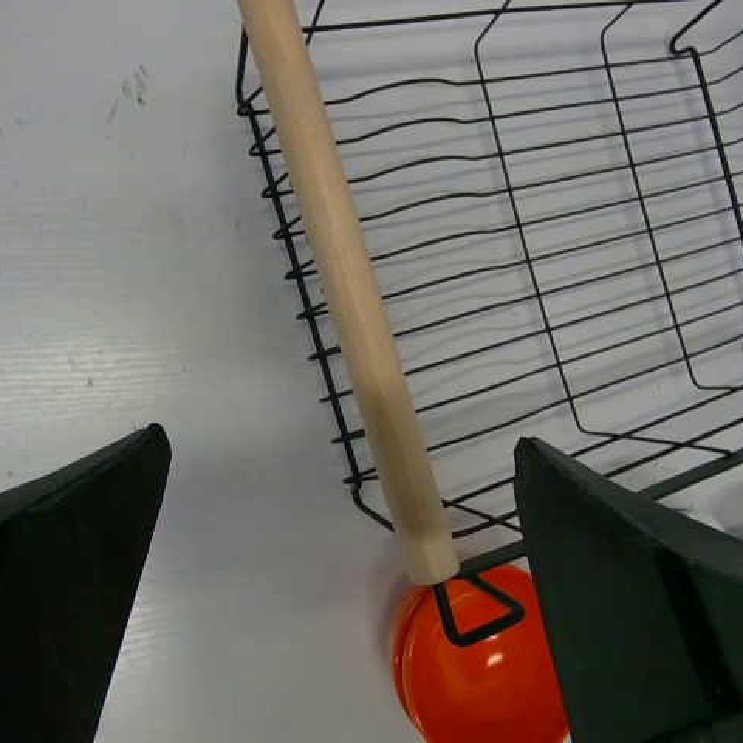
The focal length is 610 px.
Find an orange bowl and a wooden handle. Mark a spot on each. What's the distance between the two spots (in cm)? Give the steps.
Orange bowl: at (491, 689), depth ≈ 38.1 cm
Wooden handle: at (277, 42), depth ≈ 20.0 cm
Offset in the image plane ≈ 32.8 cm
Depth offset = 38.1 − 20.0 = 18.1 cm
Total distance = √(offset in the image plane² + depth offset²) = √(32.8² + 18.1²) = 37.5 cm
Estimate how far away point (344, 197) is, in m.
0.20
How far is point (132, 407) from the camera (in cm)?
36.0
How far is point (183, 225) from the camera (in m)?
0.38
